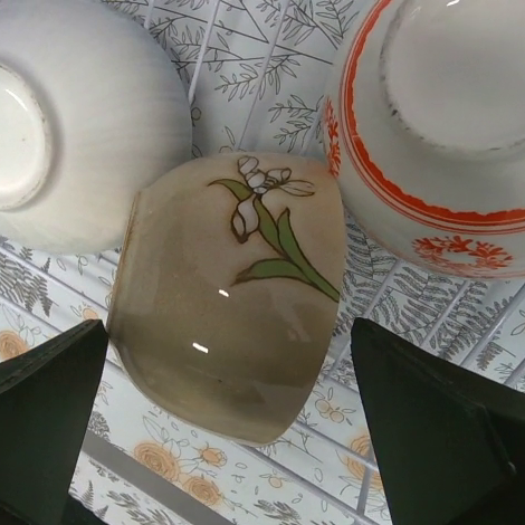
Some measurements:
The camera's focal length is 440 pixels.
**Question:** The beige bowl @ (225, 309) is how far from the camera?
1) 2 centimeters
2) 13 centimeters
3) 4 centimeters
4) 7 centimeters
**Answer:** 2) 13 centimeters

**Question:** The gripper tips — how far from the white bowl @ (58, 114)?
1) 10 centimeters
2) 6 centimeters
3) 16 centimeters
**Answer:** 1) 10 centimeters

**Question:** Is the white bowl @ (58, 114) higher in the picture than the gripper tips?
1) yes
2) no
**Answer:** 1) yes

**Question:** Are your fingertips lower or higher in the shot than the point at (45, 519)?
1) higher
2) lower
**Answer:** 1) higher

